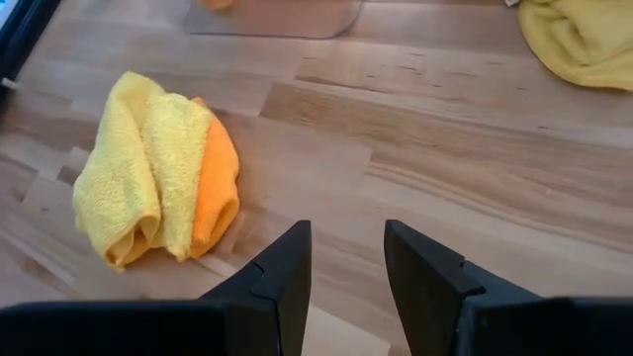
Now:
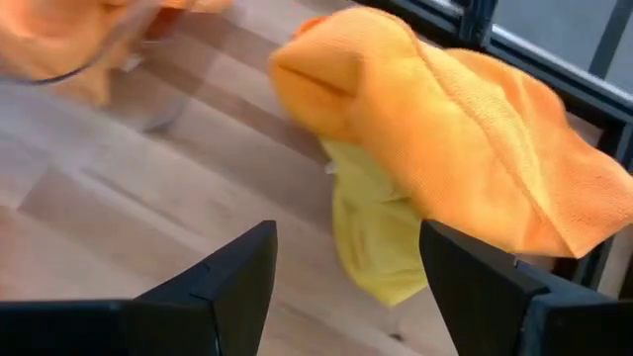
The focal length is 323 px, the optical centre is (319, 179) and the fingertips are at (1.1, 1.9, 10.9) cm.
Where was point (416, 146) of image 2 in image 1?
out of view
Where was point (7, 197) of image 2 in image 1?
[250, 109]
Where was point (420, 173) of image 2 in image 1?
out of view
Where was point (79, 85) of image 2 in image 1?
out of view
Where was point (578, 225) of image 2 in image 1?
out of view
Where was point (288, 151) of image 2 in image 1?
[461, 6]
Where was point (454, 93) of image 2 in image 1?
out of view
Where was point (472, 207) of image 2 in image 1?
out of view
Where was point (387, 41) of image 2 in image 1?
out of view
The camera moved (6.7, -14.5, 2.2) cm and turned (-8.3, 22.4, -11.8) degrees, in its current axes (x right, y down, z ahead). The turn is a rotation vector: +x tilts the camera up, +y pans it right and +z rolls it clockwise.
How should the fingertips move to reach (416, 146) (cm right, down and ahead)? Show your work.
In image 1: out of view, so can't triangulate
Depth by eye ≈ 17.9 cm
Right of the camera = (x - centre x) · depth / focal length = (416 - 319) · 17.9 / 323 = 5.4 cm
Down from the camera = (y - centre y) · depth / focal length = (146 - 179) · 17.9 / 323 = -1.8 cm
From the fingertips = (right, down, depth) - fingertips = (5.4, -1.8, 17.9) - (1.1, 1.9, 10.9) = (4.3, -3.7, 7.0) cm
Between the fingers? no
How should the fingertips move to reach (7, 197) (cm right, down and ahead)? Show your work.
In image 1: (250, 109)
Lens distortion: small
With the camera's turn undone = (250, 109) rotated by (8.3, -22.4, 11.8) degrees = (117, 9)
Shift in y = 9 - 197 = -188 px
Pixels from centre = 9 - 179 = -170 px
Depth = (focal length · move down - pixels from centre · move ahead) / shift = (323 · (-14.5) - (-170) · 2.2) / (-188) = (-4683.5 - (-374)) / (-188) = -4309.5 / (-188) = 22.9 cm
Right of the camera ≈ -22.4 cm
Down from the camera ≈ 1.3 cm
From the fingertips = (right, down, depth) - fingertips = (-22.4, 1.3, 22.9) - (1.1, 1.9, 10.9) = (-23.5, -0.6, 12.0) cm
Between the fingers? no
